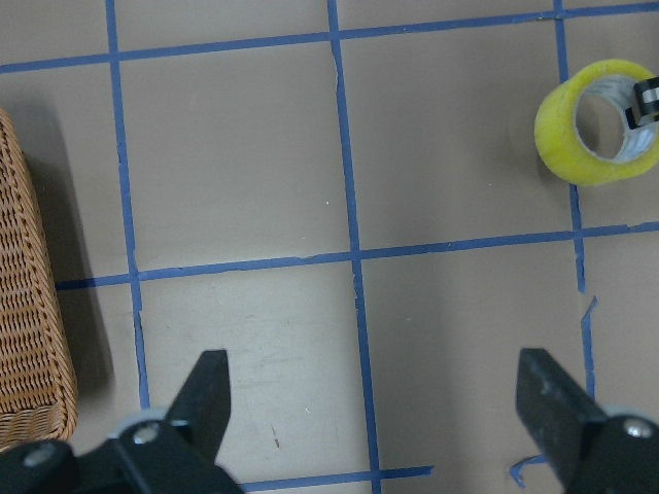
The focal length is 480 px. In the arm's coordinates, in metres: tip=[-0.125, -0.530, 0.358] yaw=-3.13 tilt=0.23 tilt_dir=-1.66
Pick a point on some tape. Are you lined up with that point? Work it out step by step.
Tape: pixel (610, 79)
Where the gripper would land: (349, 289)
Error right in the picture ≈ 0.255 m
Error up in the picture ≈ 0.205 m
Picture right, in the arm's axes = (cos(yaw), sin(yaw)) = (cos(-3.13), sin(-3.13)) = (-1.000, -0.012)
Picture up, in the arm's axes = (-sin(yaw), cos(yaw)) = (0.012, -1.000)
Move = error right · picture right + error up · picture up = 0.255 · (-1.000, -0.012) + 0.205 · (0.012, -1.000) = (-0.253, -0.208) m
Target = tip + move = (-0.125, -0.530) + (-0.253, -0.208) = (-0.378, -0.738) m
Distance to move = √((-0.253)² + (-0.208)²) = 0.328 m
Lined up (within 0.02 m)? 0.328 ≥ 0.02, so no
